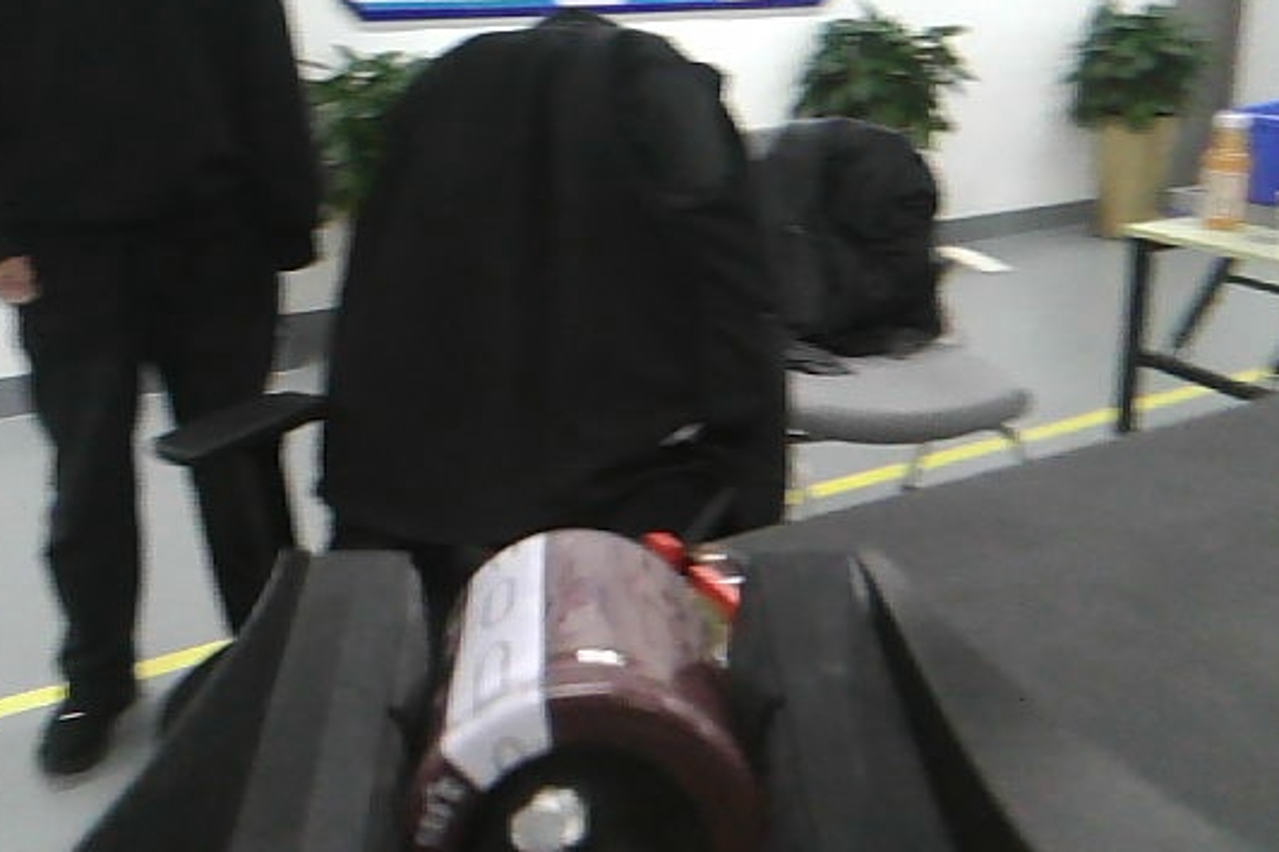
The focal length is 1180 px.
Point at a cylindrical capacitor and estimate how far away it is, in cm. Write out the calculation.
Position in the image: (586, 798)
Endpoints: (437, 729), (728, 729)
Span in the image = 728 - 437 = 291 px
Physical span ≈ 2.1 cm
Depth = focal length * physical span / span in the image = 1180 * 2.1 / 291 = 8.5 cm
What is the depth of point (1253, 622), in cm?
71.1
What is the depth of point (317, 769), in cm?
8.0
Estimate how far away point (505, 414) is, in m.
1.087
